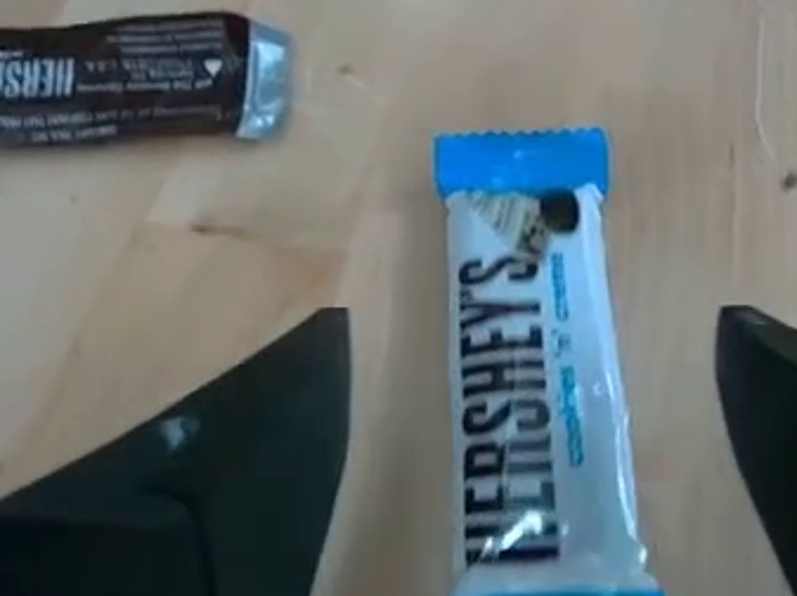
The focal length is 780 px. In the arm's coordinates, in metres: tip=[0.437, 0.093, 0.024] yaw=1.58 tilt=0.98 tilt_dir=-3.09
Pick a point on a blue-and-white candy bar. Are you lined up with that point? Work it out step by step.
Blue-and-white candy bar: at (540, 436)
Where the gripper would land if it went straight down: (554, 399)
Gap right in the picture ≈ -0.002 m
Gap up in the picture ≈ -0.006 m
Picture right, in the arm's axes = (cos(yaw), sin(yaw)) = (cos(1.58), sin(1.58)) = (-0.009, 1.000)
Picture up, in the arm's axes = (-sin(yaw), cos(yaw)) = (-1.000, -0.009)
Move = gap right · picture right + gap up · picture up = -0.002 · (-0.009, 1.000) + (-0.006) · (-1.000, -0.009) = (0.006, -0.002) m
New position = tip + move = (0.437, 0.093) + (0.006, -0.002) = (0.443, 0.091) m
Length of the move = √(0.006² + (-0.002)²) = 0.006 m
Lined up (within 0.02 m)? 0.006 < 0.02, so yes
